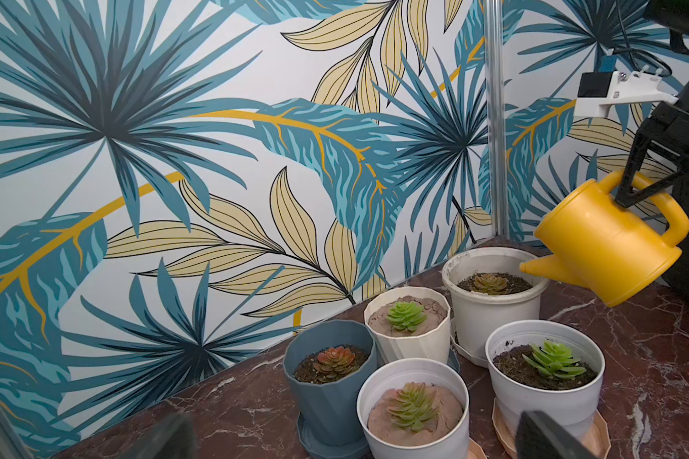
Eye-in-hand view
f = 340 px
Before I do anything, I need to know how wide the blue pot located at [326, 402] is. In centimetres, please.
11.5 cm
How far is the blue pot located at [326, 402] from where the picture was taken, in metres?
0.441 m
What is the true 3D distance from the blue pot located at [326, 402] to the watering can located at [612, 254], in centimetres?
38.0 cm
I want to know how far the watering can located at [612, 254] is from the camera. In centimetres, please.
38.5 cm
